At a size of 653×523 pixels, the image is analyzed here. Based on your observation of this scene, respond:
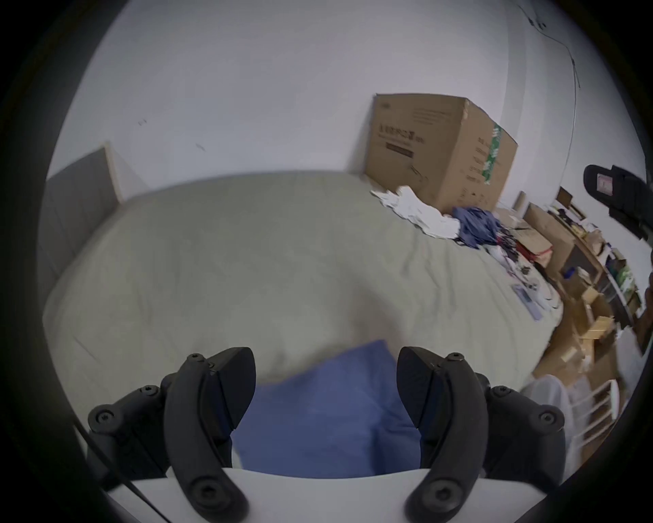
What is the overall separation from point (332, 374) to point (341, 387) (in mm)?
21

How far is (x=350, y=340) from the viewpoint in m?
0.285

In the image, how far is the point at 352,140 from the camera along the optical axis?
958 mm

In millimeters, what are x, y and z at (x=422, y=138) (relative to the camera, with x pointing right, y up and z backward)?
(382, 496, -610)

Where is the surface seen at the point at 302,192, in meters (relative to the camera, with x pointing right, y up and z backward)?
(-0.096, 0.267, -0.711)

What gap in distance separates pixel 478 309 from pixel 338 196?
1.966 feet

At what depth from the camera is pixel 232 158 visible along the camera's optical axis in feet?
2.714

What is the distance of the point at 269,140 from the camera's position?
2.741ft

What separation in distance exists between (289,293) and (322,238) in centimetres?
19.3

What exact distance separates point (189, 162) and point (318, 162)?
27.88 inches

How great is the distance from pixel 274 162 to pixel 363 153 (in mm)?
521

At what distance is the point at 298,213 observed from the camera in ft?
1.898

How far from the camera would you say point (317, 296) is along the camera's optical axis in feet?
1.131

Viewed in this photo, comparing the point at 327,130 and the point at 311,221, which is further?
the point at 327,130

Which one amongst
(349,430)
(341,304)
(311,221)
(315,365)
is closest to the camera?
(349,430)

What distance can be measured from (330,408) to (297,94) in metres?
1.142

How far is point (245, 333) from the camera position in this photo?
0.892 feet

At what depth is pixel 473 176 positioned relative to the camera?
58.2cm

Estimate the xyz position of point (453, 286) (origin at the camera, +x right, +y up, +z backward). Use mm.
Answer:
(306, -59, -401)

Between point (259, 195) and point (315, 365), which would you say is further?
point (259, 195)

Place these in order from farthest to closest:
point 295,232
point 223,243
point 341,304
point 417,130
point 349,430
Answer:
point 417,130 → point 295,232 → point 223,243 → point 341,304 → point 349,430

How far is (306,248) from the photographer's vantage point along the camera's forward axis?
1.468 ft
